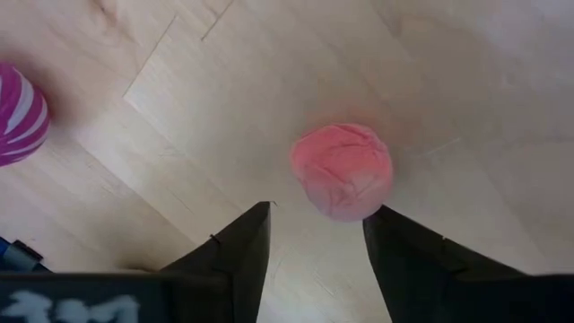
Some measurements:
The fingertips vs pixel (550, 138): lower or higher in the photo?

lower

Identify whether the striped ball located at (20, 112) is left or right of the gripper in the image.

left

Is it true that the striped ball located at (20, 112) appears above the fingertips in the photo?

yes

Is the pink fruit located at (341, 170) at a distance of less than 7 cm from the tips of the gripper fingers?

yes

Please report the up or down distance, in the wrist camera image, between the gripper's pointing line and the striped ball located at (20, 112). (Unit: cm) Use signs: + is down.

-3.5

